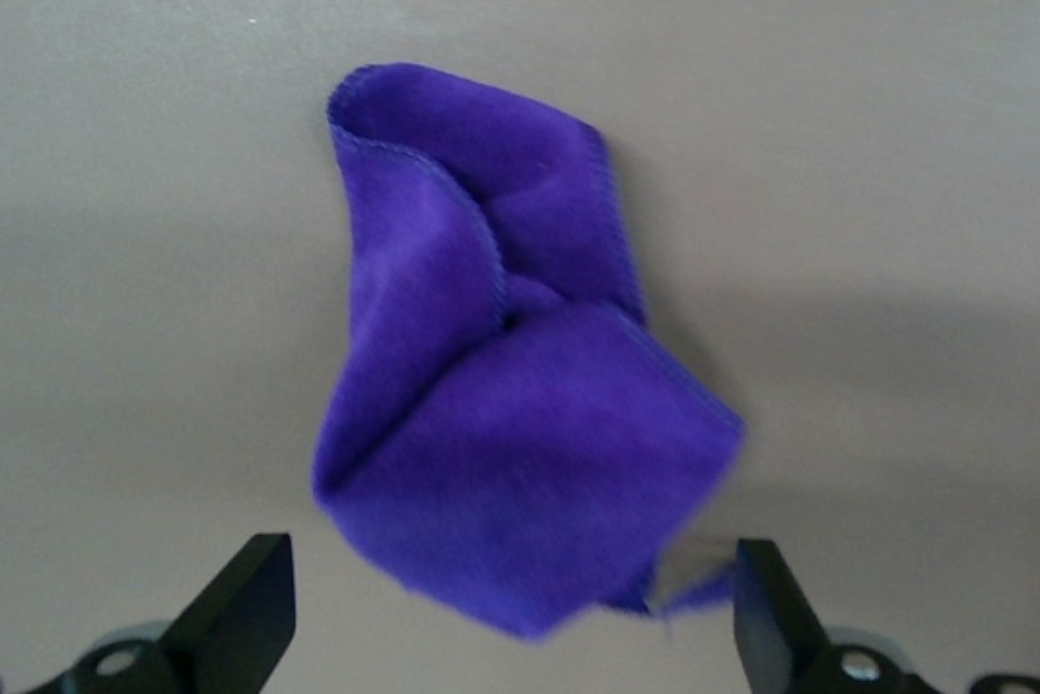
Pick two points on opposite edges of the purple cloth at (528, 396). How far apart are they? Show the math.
True size ~ 16.5 cm
Endpoints: (518, 634), (541, 106)
Size in the image = sqrt((541 - 518)**2 + (634 - 106)**2) = 529 px
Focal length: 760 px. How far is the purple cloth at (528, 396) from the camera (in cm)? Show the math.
Depth = focal length * true size / size in the image = 760 * 16.5 / 529 = 23.7 cm
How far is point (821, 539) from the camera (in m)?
0.271
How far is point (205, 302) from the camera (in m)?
0.265
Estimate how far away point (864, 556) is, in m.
0.271
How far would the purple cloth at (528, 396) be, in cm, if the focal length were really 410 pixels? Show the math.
Depth = focal length * true size / size in the image = 410 * 16.5 / 529 = 12.8 cm
